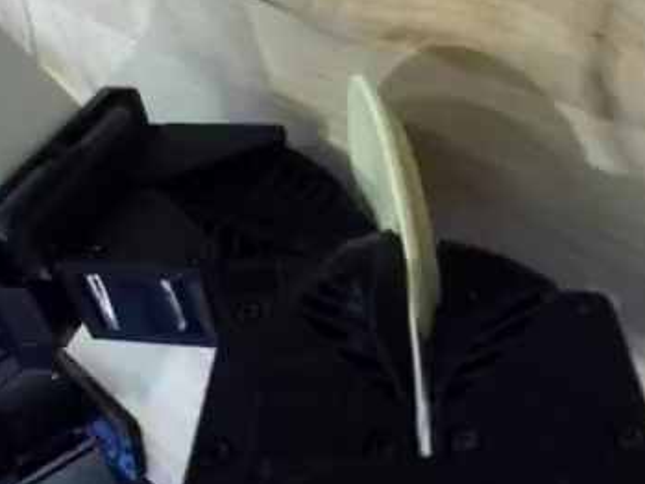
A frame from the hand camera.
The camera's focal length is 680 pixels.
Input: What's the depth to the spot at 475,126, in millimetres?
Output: 216 millimetres.
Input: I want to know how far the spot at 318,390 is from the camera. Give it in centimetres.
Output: 13.0 centimetres.
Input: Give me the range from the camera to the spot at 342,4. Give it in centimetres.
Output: 23.7 centimetres.
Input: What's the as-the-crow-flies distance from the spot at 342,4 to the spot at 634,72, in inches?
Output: 4.3 inches.
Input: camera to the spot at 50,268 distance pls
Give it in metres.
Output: 0.226 metres.
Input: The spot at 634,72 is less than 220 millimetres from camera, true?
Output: Yes.
